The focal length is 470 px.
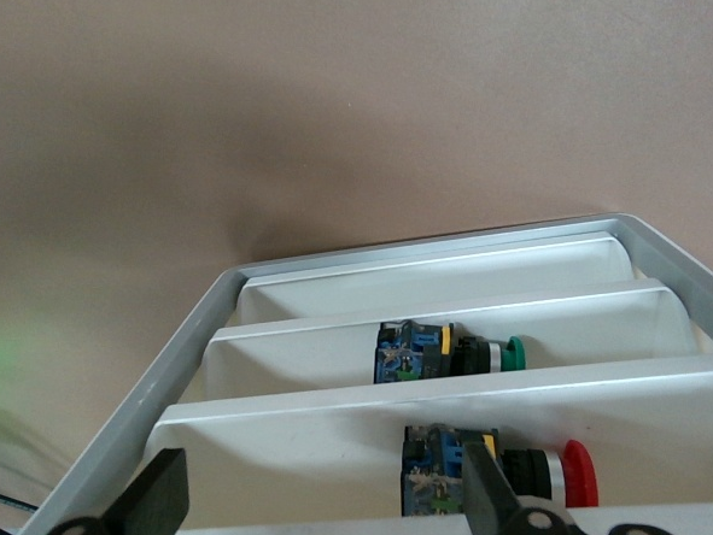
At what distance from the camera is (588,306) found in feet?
0.80

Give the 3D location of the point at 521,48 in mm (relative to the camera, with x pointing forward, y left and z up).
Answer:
(270, -95, 126)

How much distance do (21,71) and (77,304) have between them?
7.05 inches

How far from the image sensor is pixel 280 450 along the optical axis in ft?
0.70

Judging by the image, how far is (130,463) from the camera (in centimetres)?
19.5

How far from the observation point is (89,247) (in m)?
0.36

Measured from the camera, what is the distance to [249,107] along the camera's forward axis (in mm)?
301

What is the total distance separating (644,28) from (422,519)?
278 mm

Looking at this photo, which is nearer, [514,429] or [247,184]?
[514,429]

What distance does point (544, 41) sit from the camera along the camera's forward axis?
26.8 cm

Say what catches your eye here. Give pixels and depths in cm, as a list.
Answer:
- red-capped button (527, 472): 18.6 cm
- green-capped button (450, 351): 24.0 cm

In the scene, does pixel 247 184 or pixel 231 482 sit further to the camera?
pixel 247 184

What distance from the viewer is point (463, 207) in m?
0.32

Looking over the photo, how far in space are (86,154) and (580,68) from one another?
1.068 ft

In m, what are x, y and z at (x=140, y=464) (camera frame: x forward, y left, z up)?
(0.198, 0.093, -0.085)

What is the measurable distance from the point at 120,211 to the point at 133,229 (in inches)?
0.62

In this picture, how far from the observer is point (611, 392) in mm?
183

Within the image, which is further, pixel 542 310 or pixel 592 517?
pixel 542 310
